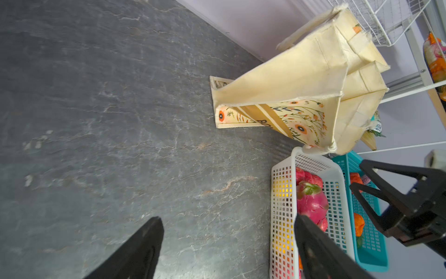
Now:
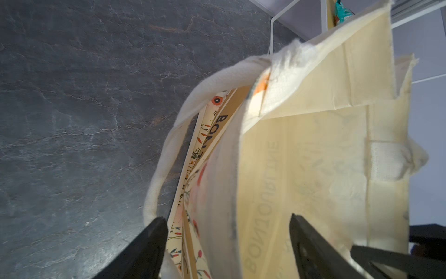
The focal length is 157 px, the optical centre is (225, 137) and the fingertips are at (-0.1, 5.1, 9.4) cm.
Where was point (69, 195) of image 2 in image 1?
[137, 190]
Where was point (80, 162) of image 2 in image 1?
[148, 166]
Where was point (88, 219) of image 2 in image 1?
[144, 213]
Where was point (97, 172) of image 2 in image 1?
[157, 177]
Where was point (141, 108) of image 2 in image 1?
[193, 136]
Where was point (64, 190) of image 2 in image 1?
[135, 185]
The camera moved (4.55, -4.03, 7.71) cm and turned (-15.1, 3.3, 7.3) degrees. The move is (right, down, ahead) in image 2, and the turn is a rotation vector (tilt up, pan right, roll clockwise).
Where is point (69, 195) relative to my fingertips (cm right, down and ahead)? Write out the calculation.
Same point in image 1: (137, 190)
Lens distortion: small
With the camera's turn undone = (137, 190) rotated by (15.1, -3.3, -7.3) degrees = (135, 159)
Parallax in x = 135 - 69 = 66 px
Pixels from centre = 135 - 225 = -90 px
Depth = (focal length * move right - pixels from centre * move ahead) / parallax = (157 * 4.55 - (-90) * 7.71) / 66 = (714.35 - (-693.9)) / 66 = 1408.25 / 66 = 21.3 cm
Right of the camera: about -21.2 cm
Down from the camera: about 7.4 cm
Offset = (right, down, depth) - fingertips = (-21.2, 7.4, 21.3) - (-0.1, 5.1, 9.4) = (-21.1, 2.3, 11.9) cm
Would closing now pinch that exact spot? no
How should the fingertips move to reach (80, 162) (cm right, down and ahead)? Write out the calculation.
Same point in image 1: (148, 166)
Lens distortion: small
With the camera's turn undone = (148, 166) rotated by (15.1, -3.3, -7.3) degrees = (140, 135)
Parallax in x = 140 - 80 = 60 px
Pixels from centre = 140 - 225 = -85 px
Depth = (focal length * move right - pixels from centre * move ahead) / parallax = (157 * 4.55 - (-85) * 7.71) / 60 = (714.35 - (-655.35)) / 60 = 1369.7 / 60 = 22.8 cm
Right of the camera: about -21.2 cm
Down from the camera: about 3.4 cm
Offset = (right, down, depth) - fingertips = (-21.2, 3.4, 22.8) - (-0.1, 5.1, 9.4) = (-21.1, -1.7, 13.4) cm
Would closing now pinch that exact spot? no
